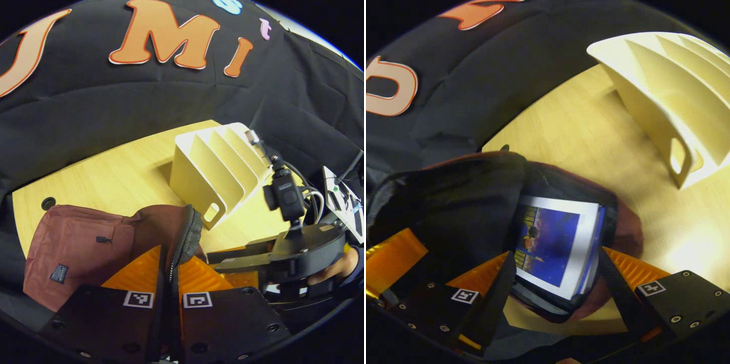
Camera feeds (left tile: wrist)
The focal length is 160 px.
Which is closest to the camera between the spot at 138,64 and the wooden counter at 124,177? the spot at 138,64
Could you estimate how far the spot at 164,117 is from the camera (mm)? 627 millimetres
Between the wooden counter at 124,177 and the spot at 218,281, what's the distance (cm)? 49.8 centimetres
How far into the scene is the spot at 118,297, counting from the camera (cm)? 5.8 centimetres
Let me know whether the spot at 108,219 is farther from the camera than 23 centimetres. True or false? true
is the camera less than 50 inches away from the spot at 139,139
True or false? true
